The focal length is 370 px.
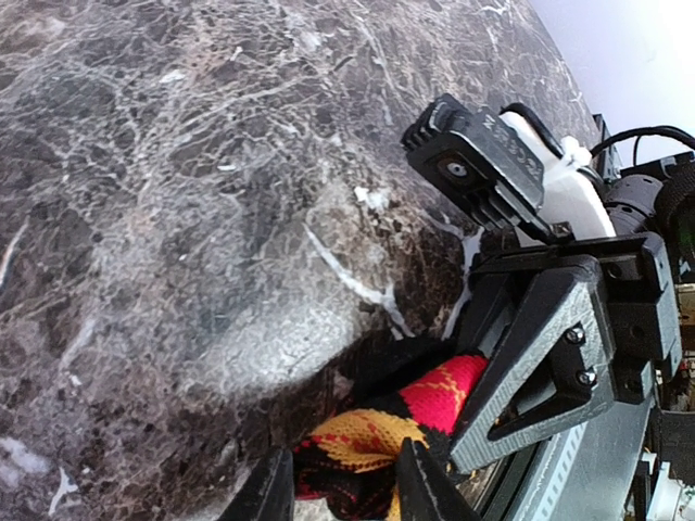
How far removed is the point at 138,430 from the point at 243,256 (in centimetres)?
6.6

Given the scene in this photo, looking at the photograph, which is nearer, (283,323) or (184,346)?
(184,346)

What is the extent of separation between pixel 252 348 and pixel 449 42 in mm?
228

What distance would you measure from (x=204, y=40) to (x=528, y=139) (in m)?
0.128

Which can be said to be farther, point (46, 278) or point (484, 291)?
point (484, 291)

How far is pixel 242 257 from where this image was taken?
0.398 ft

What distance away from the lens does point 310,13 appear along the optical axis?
0.497 ft

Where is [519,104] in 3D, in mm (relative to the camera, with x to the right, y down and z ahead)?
(68, -59, 120)

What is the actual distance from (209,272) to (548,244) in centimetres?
13.6

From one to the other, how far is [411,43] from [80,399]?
23.1cm

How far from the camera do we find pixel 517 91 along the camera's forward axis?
0.267 m

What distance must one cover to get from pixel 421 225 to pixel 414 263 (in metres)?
0.019

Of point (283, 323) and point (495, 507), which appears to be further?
point (495, 507)

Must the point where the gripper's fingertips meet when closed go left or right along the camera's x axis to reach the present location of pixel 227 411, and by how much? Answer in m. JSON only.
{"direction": "left", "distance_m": 0.038}

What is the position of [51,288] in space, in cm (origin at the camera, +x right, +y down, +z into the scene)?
(-8.2, 0.8, 8.5)

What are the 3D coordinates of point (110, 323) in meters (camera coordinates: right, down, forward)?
(-0.067, 0.018, 0.094)

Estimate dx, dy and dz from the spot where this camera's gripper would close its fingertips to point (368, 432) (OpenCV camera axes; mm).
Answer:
(6, -8, 1)

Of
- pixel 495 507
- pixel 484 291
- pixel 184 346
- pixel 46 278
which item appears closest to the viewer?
pixel 46 278

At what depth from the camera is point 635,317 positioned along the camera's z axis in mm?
109

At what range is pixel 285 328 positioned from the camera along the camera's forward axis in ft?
0.417

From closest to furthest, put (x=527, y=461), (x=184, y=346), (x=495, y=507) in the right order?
1. (x=184, y=346)
2. (x=495, y=507)
3. (x=527, y=461)

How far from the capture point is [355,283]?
0.480 ft

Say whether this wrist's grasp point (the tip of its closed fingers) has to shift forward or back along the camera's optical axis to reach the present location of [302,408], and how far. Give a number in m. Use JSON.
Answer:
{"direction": "forward", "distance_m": 0.034}

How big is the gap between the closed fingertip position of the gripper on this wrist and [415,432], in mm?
21

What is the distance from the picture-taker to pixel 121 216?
0.100 meters

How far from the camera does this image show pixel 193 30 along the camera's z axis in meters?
0.118

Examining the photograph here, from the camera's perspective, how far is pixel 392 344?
0.149m
